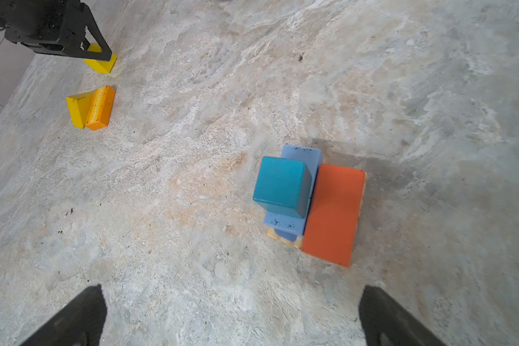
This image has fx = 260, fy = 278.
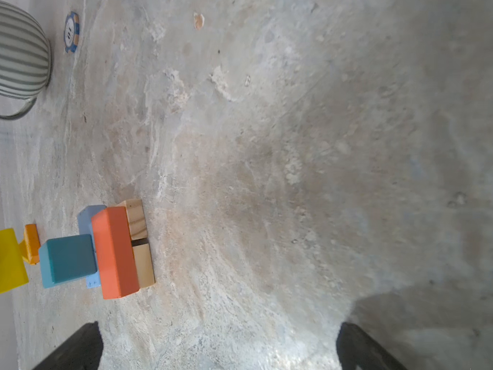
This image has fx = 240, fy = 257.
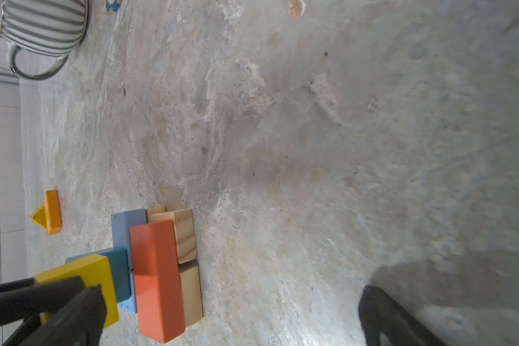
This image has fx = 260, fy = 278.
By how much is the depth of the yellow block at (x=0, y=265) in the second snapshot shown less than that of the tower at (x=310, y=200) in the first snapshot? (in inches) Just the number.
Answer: 1.7
